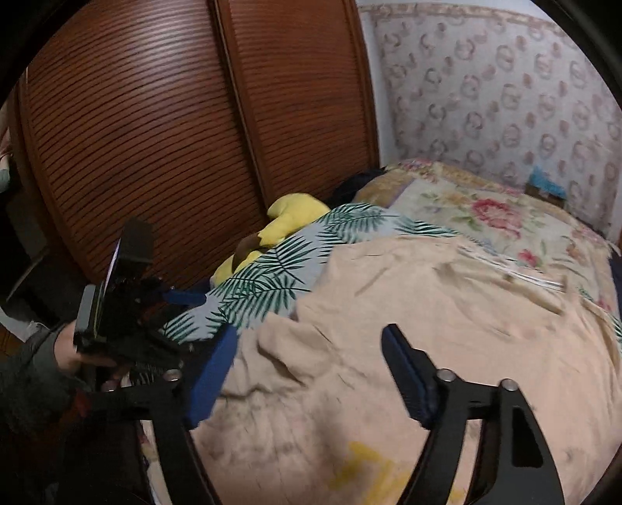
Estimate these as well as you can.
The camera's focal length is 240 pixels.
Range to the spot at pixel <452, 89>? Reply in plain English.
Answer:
119.3 centimetres, roughly.
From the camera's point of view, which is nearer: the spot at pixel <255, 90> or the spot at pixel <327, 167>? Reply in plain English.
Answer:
The spot at pixel <255, 90>, by the look of it.
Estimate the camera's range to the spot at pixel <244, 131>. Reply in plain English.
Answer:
About 75.9 centimetres from the camera.
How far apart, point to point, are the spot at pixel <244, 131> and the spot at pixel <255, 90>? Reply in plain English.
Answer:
It's about 17.0 centimetres.
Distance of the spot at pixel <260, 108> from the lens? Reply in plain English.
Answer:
Somewhere near 73.5 centimetres.
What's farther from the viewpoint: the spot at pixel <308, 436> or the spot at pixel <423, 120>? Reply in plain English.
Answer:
The spot at pixel <423, 120> is farther.
